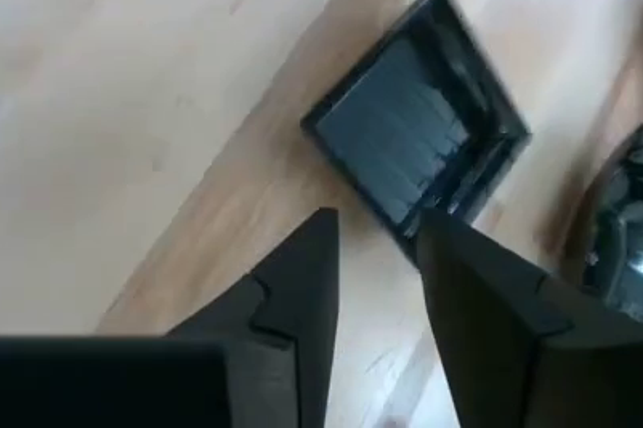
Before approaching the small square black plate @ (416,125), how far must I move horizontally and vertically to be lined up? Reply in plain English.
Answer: 13 mm to the right and 9 mm up should do it.
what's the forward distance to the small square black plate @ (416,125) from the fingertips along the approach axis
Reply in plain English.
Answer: About 47 mm.
